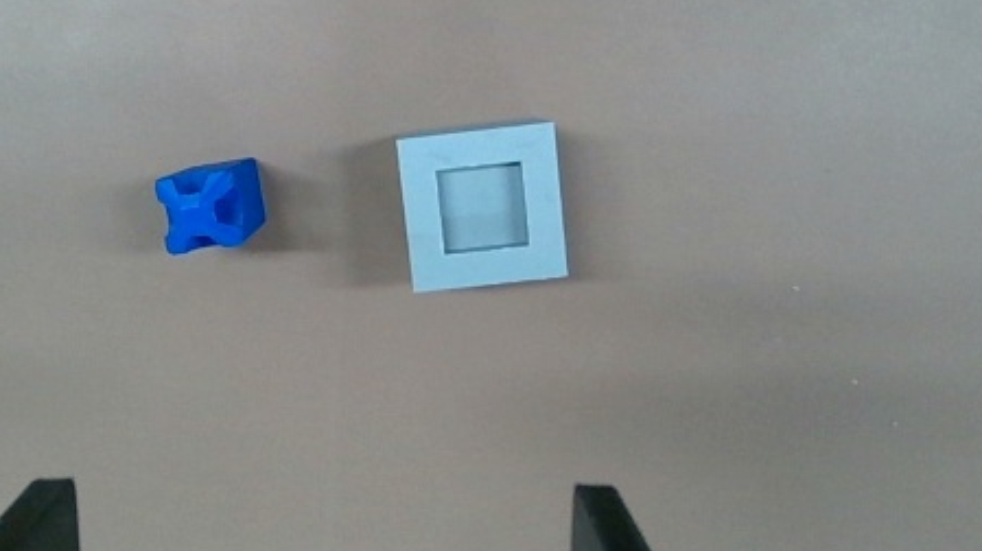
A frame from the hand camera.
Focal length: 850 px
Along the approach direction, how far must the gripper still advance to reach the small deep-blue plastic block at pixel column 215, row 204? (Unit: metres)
0.336 metres from the fingertips.

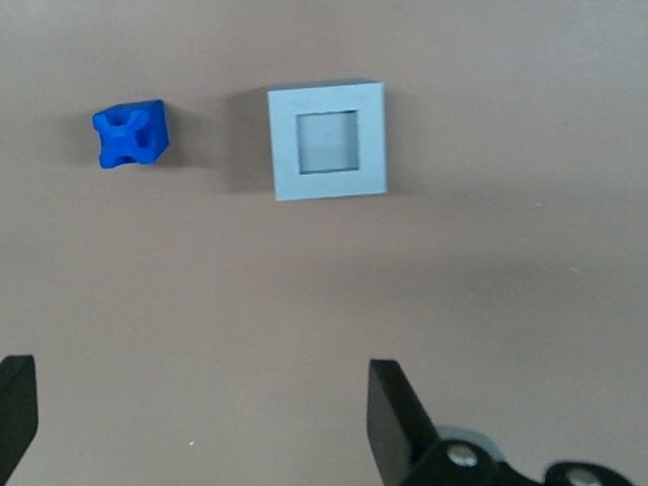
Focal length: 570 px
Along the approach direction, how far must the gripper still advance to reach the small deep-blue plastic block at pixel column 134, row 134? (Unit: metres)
0.300 metres from the fingertips.

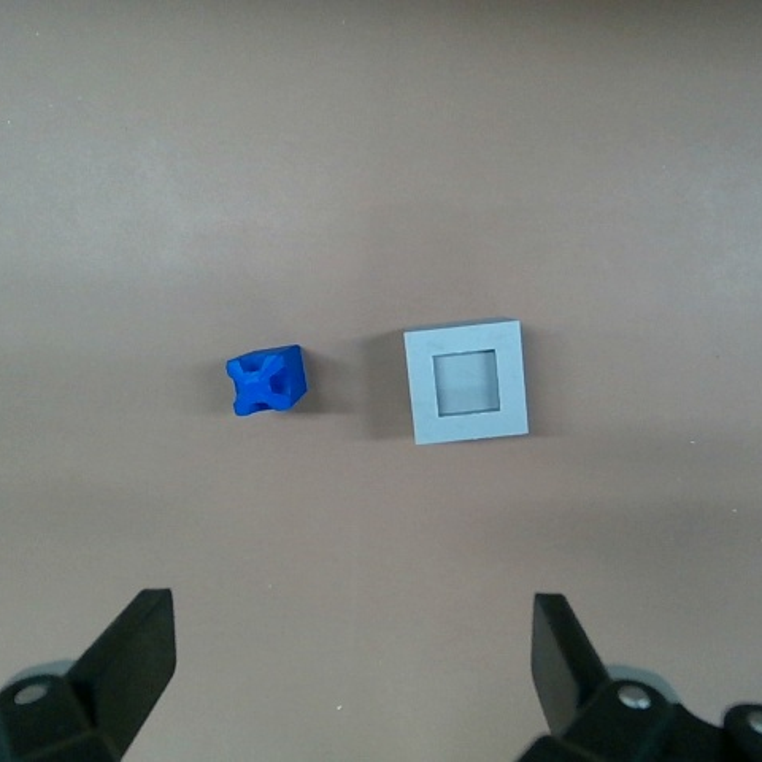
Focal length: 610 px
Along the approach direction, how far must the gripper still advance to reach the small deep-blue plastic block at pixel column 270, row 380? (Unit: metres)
0.337 metres from the fingertips.

